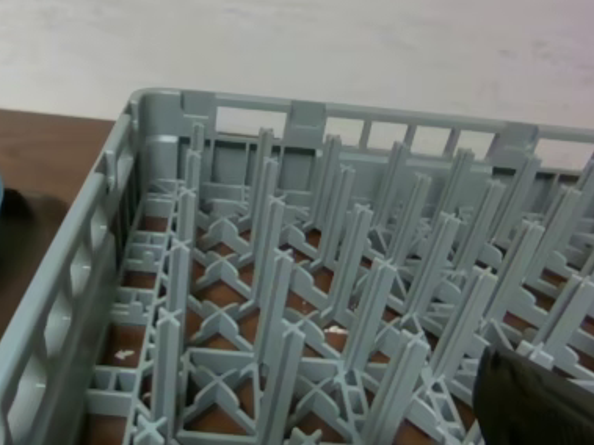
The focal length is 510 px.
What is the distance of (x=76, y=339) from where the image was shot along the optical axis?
23.6 cm

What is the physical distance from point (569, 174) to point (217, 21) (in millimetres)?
372

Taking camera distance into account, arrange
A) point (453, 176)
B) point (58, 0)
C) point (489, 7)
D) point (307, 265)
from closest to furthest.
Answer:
point (307, 265) → point (453, 176) → point (58, 0) → point (489, 7)

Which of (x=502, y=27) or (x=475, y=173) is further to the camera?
(x=502, y=27)

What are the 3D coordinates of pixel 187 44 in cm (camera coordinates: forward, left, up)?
(54.1, 12.1, 19.6)

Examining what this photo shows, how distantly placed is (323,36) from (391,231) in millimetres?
234

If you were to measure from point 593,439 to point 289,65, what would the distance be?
0.532m

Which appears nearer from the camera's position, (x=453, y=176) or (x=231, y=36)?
(x=453, y=176)

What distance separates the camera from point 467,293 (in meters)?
0.297

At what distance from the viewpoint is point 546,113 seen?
61.7cm

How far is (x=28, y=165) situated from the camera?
462 mm

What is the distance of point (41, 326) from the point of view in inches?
7.51

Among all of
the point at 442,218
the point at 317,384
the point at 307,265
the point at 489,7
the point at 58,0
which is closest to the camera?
the point at 317,384

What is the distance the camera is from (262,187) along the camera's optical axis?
0.397 m

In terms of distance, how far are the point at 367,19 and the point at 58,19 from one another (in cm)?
33.2

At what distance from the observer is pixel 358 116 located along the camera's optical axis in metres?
0.449

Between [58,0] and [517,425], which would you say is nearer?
[517,425]

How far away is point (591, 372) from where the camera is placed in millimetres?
344

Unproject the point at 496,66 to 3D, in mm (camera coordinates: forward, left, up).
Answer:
(584, -212, 170)

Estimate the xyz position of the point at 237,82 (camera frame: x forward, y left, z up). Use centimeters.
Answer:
(56.7, 6.8, 15.9)

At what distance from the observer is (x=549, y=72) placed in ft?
1.943

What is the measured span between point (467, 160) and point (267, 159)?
0.167 m

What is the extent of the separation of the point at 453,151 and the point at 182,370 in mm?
312
